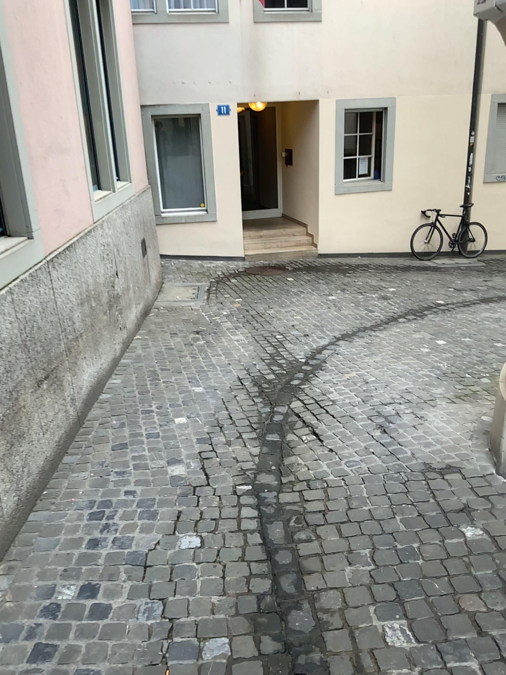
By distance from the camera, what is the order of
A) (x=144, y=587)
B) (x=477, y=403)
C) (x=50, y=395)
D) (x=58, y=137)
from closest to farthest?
(x=144, y=587) < (x=50, y=395) < (x=58, y=137) < (x=477, y=403)

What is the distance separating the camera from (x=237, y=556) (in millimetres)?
2467

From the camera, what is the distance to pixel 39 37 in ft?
11.5

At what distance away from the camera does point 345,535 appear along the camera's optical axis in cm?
256

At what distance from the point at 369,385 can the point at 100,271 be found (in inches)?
91.9

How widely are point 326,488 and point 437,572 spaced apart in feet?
2.62

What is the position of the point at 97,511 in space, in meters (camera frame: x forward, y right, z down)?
(2.80, -0.77, 0.90)

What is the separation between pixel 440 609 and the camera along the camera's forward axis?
209 cm

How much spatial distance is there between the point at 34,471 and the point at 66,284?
1.31 m

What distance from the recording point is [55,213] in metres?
3.60

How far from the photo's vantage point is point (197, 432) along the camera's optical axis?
370 centimetres

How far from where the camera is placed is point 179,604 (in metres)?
2.19

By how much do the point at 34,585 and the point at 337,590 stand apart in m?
1.22

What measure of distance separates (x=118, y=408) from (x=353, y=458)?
175 cm

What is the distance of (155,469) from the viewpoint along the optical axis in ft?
10.6

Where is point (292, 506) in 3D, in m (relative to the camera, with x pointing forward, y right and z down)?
(2.83, 0.21, 0.89)

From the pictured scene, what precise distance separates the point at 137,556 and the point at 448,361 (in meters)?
3.35

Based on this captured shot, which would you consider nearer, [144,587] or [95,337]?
[144,587]

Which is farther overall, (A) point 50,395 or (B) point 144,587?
(A) point 50,395

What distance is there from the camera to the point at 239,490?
3006 mm

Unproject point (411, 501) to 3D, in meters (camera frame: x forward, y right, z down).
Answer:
(2.79, 0.79, 0.85)

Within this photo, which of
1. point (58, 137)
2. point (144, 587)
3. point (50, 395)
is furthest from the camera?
point (58, 137)

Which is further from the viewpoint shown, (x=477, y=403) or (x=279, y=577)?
(x=477, y=403)
